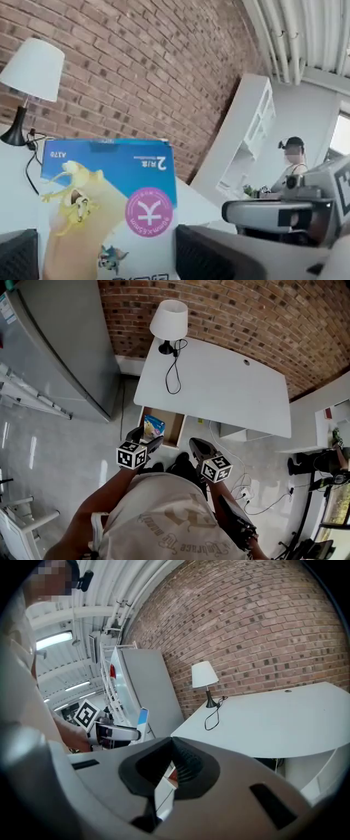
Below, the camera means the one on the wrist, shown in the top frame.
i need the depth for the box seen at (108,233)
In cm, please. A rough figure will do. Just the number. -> 7
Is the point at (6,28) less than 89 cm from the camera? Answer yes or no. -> Yes.
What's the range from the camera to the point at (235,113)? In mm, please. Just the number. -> 1773
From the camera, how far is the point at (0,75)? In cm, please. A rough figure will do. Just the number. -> 30
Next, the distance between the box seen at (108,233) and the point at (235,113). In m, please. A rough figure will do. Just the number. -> 1.84
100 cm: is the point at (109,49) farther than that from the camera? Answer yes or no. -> No.
